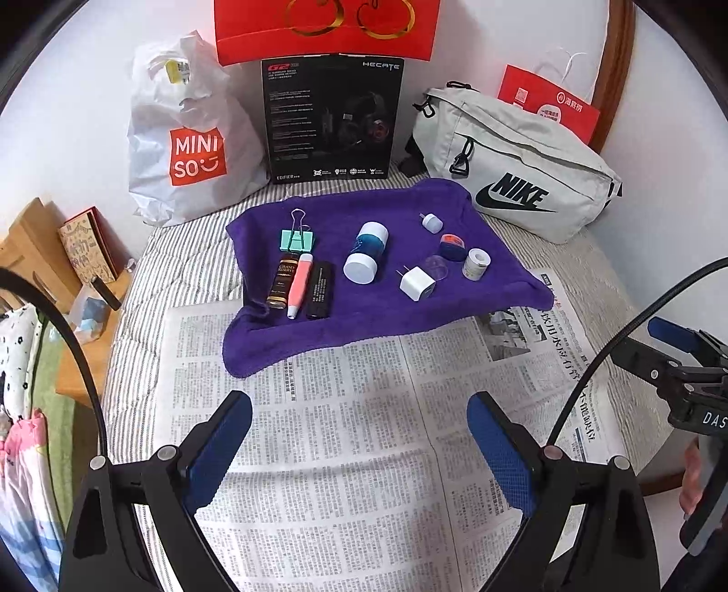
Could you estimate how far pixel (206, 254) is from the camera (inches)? I'd estimate 13.7 inches.
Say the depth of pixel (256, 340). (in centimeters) Roughly 24.4 centimeters.
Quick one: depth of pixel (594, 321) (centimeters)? Depth: 32.3 centimeters.
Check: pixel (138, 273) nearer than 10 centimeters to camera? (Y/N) N
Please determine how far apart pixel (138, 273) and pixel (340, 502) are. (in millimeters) I get 412 millimeters.
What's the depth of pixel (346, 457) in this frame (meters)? Depth: 0.220 meters.
